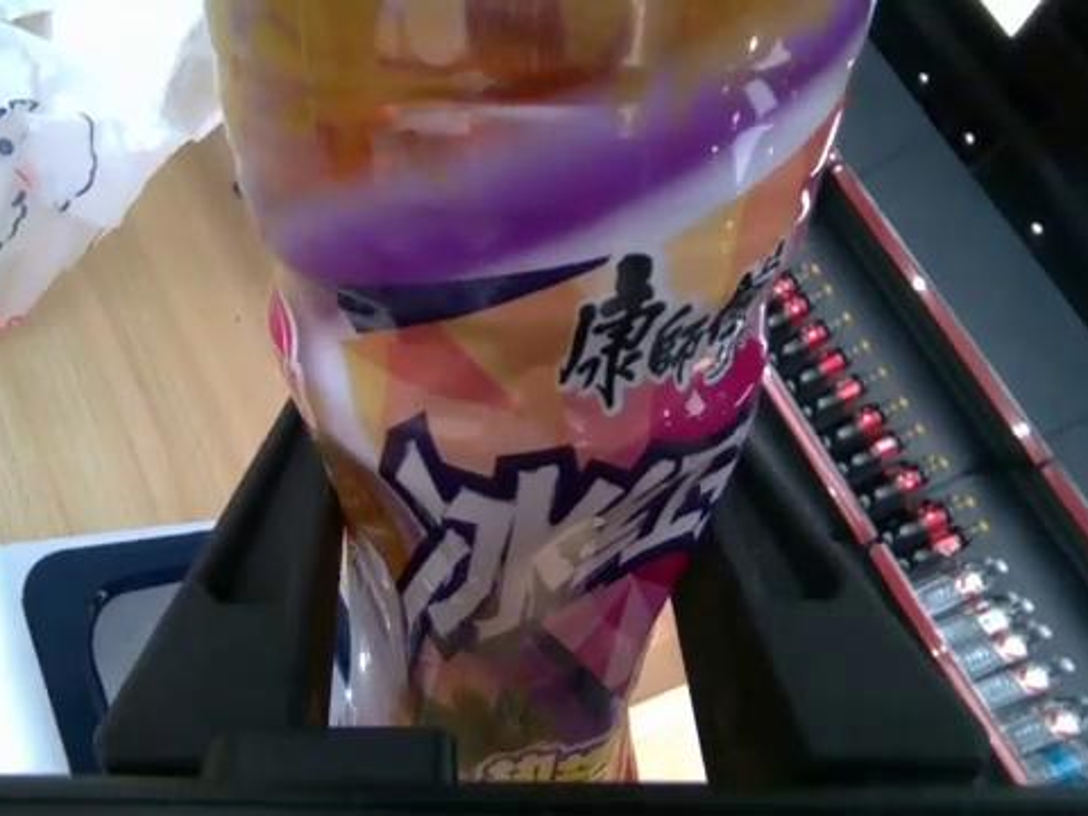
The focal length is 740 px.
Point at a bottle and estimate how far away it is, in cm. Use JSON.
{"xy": [1018, 683], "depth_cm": 145.6}
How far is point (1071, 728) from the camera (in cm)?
142.5
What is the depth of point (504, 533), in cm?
7.8
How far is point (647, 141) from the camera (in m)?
0.055
